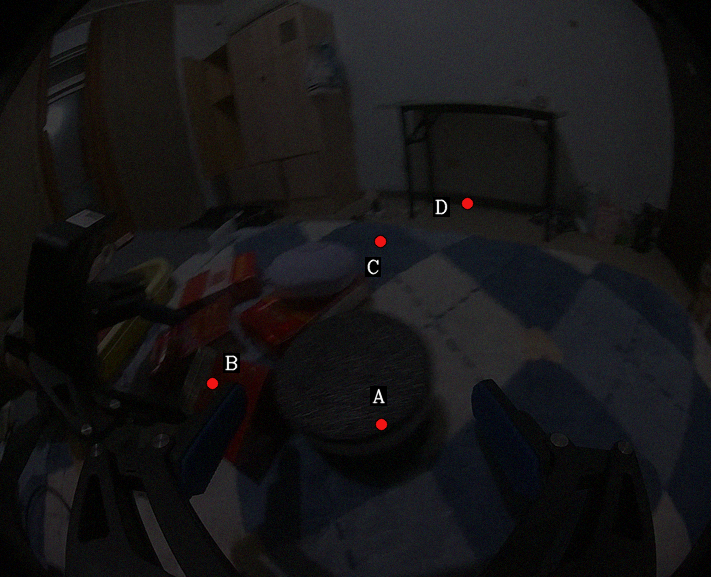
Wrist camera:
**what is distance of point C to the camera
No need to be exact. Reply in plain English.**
Maybe 0.29 m.

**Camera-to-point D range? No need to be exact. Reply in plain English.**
Around 1.67 m.

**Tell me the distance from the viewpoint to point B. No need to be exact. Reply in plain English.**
I'd estimate 0.15 m.

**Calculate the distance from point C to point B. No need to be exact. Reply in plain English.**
Looks like 0.22 m.

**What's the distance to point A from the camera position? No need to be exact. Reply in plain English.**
Its depth is about 0.10 m.

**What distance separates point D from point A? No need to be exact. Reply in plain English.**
1.89 m

